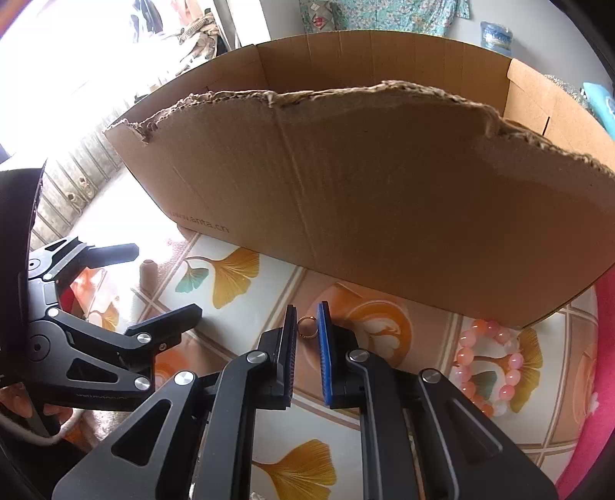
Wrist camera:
### What's the camera depth reading for the spot at (460, 322)? Give it in metres.
0.109 metres

### Depth estimate for the spot at (401, 257), please. Give it in metres.
0.094 metres

### Is the camera more than 0.033 metres away from the spot at (165, 115)? Reply YES or NO.
YES

